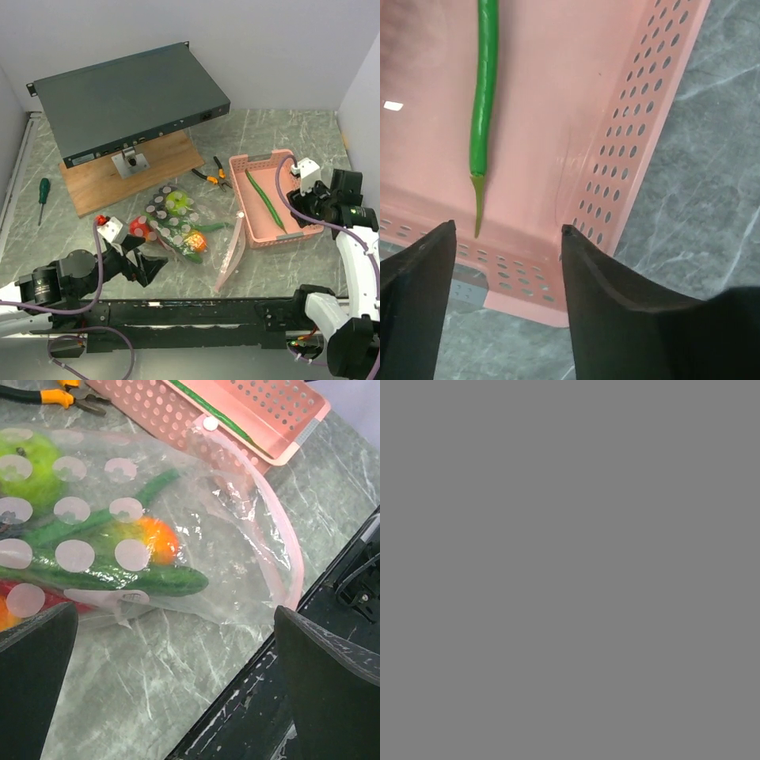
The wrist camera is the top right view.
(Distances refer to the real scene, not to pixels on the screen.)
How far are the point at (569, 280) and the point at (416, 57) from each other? The distance is about 21.2 cm.
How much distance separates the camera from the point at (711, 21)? Around 31.0 cm.
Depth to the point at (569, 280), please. Estimated at 12.0 cm.
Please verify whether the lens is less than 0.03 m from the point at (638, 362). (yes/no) no
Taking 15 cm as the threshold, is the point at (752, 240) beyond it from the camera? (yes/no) yes
